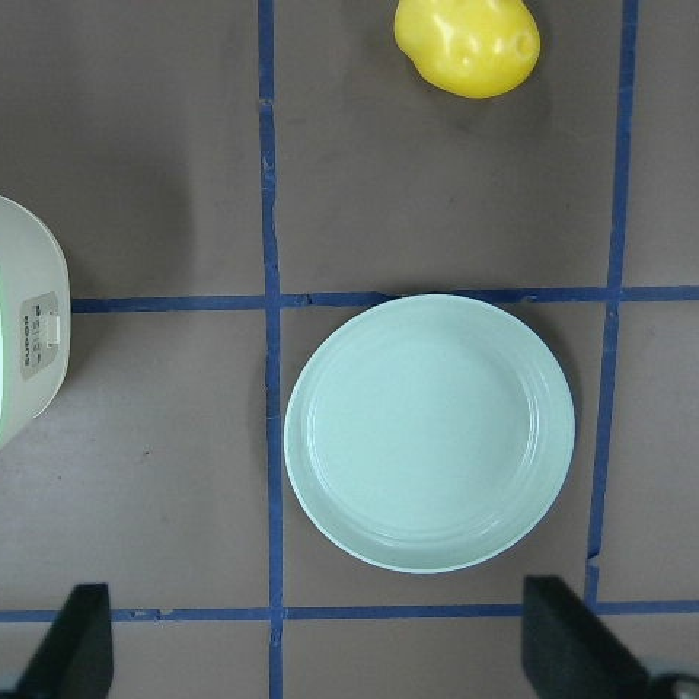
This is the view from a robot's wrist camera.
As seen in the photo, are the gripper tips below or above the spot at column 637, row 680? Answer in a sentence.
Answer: In the photo, the gripper tips are above the spot at column 637, row 680.
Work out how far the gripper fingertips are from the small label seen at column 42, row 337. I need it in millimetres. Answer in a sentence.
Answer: Right now, the small label seen at column 42, row 337 is 270 mm from the gripper tips.
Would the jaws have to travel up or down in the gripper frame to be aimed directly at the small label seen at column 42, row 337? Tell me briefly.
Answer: Go up.
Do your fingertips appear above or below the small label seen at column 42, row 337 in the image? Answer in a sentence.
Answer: The fingertips appear below the small label seen at column 42, row 337 in the image.
